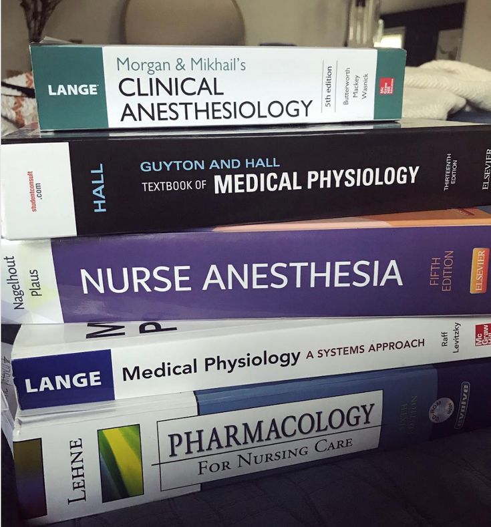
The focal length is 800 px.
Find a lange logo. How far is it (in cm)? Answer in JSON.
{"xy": [65, 382], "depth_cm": 45.8}
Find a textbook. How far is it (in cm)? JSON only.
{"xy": [212, 86], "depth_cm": 48.6}
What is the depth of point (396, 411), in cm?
49.8
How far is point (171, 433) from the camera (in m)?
0.467
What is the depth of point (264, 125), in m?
0.500
